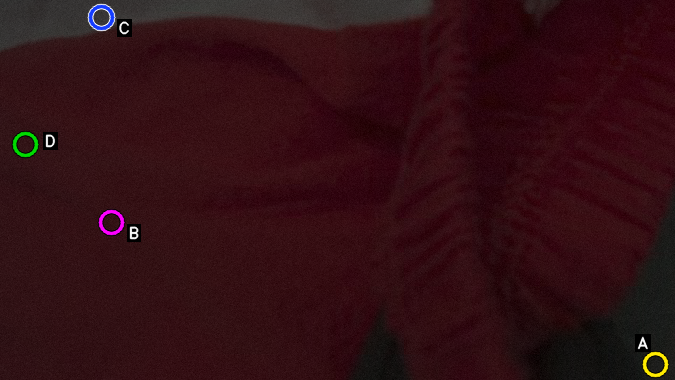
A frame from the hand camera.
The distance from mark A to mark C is 15.3cm.
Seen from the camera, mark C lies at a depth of 15.3cm.
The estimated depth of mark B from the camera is 13.4cm.
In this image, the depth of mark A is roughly 7.2cm.
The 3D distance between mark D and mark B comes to 3.9cm.
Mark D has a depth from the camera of 15.3cm.
